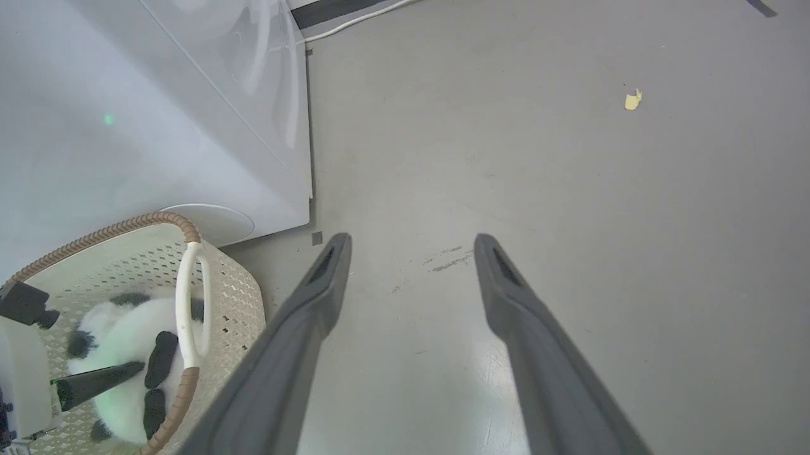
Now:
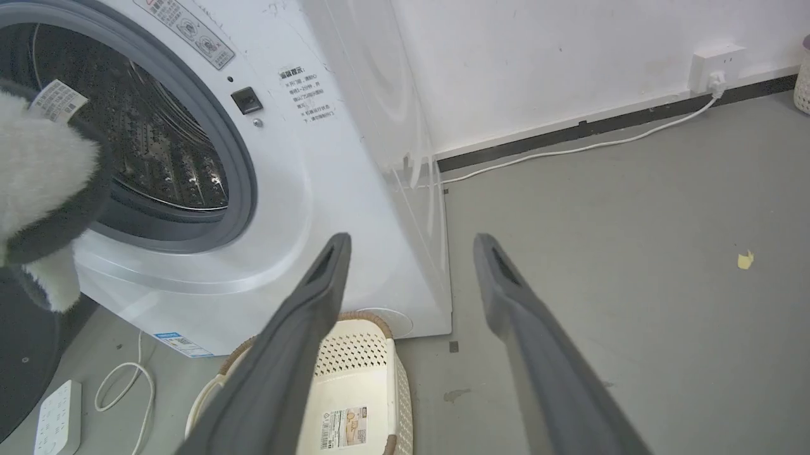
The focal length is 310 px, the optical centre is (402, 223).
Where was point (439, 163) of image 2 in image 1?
[295, 14]
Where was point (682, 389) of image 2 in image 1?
[559, 246]
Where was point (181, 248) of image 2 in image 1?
out of view
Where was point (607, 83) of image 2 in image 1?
out of view
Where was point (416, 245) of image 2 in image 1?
[190, 92]
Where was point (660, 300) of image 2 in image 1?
[543, 154]
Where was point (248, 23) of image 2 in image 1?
out of view
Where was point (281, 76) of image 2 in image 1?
out of view
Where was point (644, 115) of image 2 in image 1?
out of view
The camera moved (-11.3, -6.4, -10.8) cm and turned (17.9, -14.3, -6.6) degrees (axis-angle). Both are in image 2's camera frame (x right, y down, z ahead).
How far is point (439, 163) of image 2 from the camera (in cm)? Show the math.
Match in image 1: (295, 14)
Lens distortion: small
With the camera's turn undone = (295, 14) rotated by (-17.9, 14.3, 6.6) degrees = (400, 134)
Parallax in x = 400 - 439 = -39 px
Pixels from centre = 400 - 402 = -2 px
Depth = (focal length * move right - pixels from centre * move ahead) / parallax = (310 * (-11.3) - (-2) * (-10.8)) / (-39) = (-3503 - 21.6) / (-39) = -3524.6 / (-39) = 90.4 cm
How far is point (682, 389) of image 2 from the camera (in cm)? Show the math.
Match in image 1: (559, 246)
Lens distortion: too large to triangulate
Depth by eye: about 40.2 cm
